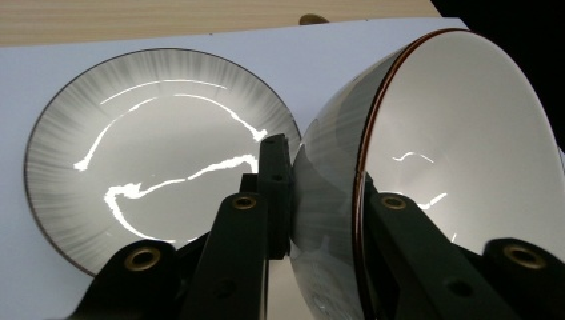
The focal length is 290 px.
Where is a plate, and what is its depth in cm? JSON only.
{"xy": [152, 142], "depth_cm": 22.5}
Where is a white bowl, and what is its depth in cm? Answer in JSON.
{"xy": [459, 134], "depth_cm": 16.8}
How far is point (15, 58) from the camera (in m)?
0.228
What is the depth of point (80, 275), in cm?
18.1
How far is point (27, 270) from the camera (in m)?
0.175
